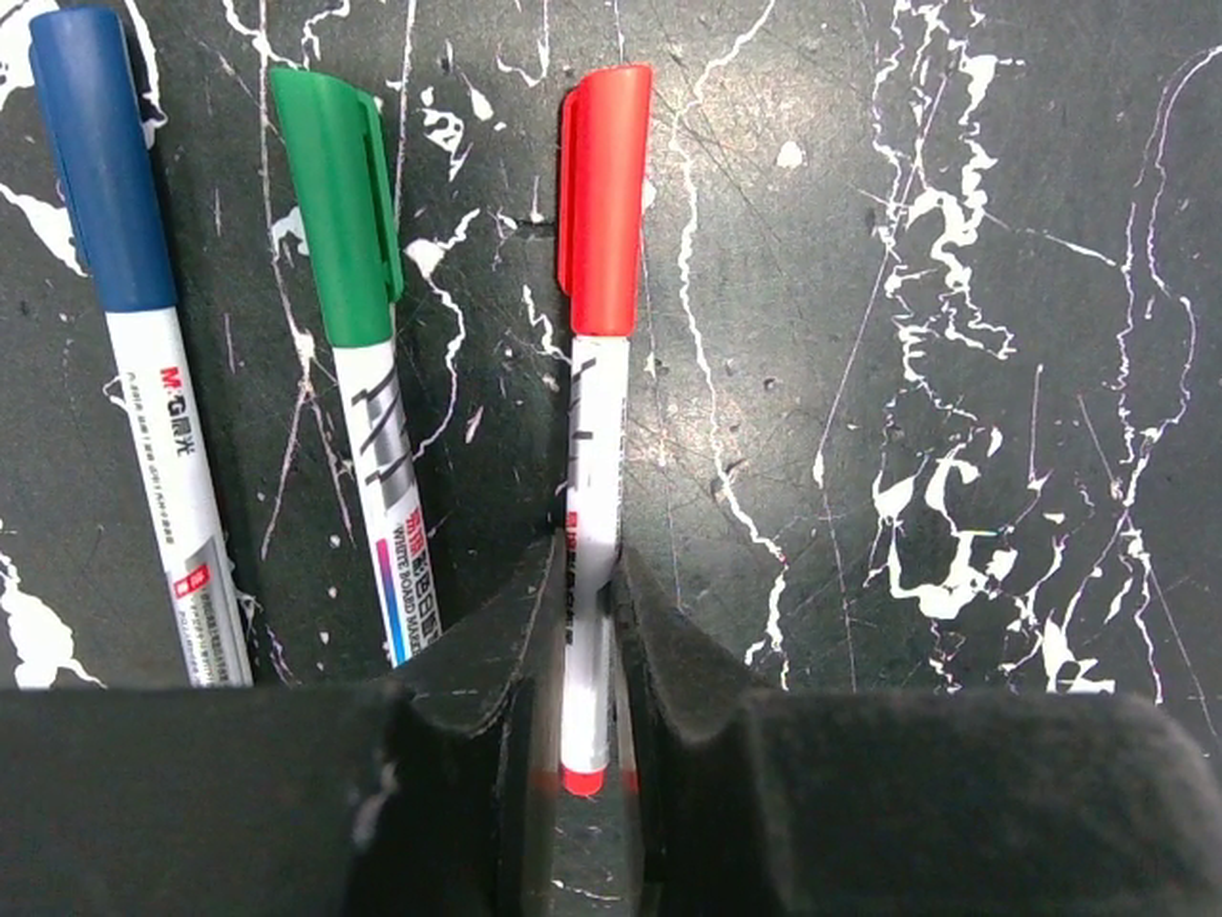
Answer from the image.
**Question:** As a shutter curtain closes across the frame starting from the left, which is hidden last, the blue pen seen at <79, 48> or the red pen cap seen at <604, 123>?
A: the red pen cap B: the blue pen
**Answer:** A

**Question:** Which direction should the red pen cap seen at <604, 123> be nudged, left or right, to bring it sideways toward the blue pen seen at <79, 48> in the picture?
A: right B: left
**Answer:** B

